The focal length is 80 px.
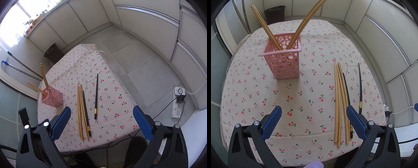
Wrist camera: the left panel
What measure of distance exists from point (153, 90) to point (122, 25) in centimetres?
82.9

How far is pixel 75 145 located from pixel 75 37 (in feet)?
4.38

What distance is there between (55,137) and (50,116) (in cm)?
43.0

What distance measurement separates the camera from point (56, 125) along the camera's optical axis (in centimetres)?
6.8

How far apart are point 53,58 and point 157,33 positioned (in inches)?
47.51

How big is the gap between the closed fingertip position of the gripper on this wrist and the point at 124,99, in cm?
15.7

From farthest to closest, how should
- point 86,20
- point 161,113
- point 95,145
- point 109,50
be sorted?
point 86,20
point 109,50
point 161,113
point 95,145

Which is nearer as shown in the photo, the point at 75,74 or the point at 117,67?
the point at 75,74

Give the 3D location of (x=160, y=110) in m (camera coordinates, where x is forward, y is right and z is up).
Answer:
(0.394, 0.381, -0.164)

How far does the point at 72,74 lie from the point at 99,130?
331 mm

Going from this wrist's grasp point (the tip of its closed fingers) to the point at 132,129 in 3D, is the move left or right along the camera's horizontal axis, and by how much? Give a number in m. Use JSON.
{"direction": "right", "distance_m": 0.096}

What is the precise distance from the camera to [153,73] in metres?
0.51

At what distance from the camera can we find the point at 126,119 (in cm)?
23.4

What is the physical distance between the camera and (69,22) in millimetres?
804

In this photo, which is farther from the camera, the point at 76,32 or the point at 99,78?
the point at 76,32

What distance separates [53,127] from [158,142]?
0.10 m

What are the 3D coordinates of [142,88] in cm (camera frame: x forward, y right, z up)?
(50.4, 28.5, -2.4)

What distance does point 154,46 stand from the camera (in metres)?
0.50

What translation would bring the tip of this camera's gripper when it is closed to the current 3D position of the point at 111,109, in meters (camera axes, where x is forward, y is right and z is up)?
(0.140, 0.033, -0.047)

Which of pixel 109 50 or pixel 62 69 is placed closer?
pixel 62 69

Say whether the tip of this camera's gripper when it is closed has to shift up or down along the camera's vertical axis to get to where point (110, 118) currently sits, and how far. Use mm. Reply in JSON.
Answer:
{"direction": "down", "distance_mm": 79}

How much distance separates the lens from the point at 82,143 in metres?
0.25

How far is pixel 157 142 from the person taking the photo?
4.0 centimetres

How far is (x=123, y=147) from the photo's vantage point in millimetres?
405

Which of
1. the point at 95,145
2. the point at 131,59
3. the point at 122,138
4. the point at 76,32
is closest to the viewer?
the point at 95,145

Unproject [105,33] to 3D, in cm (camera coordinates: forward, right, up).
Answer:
(100.1, 4.6, 77.7)

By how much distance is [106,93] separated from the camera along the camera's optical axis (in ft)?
1.00
